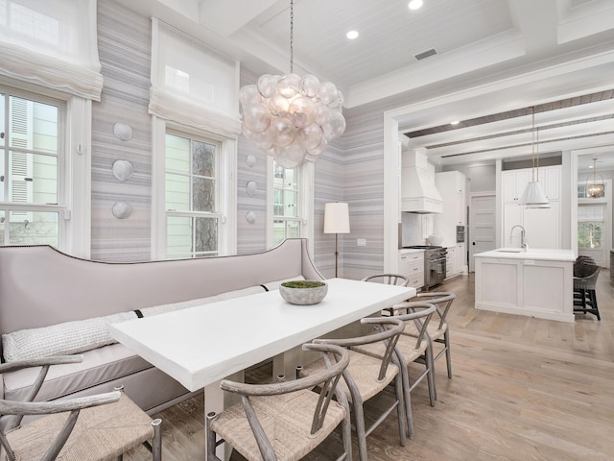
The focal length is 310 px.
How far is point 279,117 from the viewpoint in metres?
1.97

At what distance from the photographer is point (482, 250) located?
317 inches

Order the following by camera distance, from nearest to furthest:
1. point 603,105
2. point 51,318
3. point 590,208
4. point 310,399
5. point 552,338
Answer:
1. point 310,399
2. point 51,318
3. point 552,338
4. point 603,105
5. point 590,208

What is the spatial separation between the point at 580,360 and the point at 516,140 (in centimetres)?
488

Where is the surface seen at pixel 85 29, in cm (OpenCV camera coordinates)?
(-167, -151, 233)

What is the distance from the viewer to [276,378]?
169cm

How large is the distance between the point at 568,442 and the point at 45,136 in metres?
3.90

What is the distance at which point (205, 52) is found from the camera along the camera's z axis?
3.09 m

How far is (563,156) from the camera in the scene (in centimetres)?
671

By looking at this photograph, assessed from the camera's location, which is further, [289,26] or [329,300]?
[289,26]

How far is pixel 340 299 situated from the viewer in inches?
86.4

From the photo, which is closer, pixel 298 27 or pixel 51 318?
pixel 51 318

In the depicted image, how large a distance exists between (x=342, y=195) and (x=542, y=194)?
2.87 metres

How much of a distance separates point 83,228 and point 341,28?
293 centimetres

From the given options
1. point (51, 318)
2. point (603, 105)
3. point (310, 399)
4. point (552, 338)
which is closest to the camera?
point (310, 399)

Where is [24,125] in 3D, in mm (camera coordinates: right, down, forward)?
(-1976, -735, 2166)

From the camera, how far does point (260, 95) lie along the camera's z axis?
2.01 metres

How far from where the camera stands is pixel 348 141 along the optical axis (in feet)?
16.0

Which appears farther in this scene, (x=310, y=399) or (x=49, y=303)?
(x=49, y=303)

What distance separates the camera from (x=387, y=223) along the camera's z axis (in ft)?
14.5

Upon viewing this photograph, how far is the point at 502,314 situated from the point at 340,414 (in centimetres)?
390

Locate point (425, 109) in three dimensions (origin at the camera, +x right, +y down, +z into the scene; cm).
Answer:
(157, -160, 409)

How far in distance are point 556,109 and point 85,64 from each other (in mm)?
5979
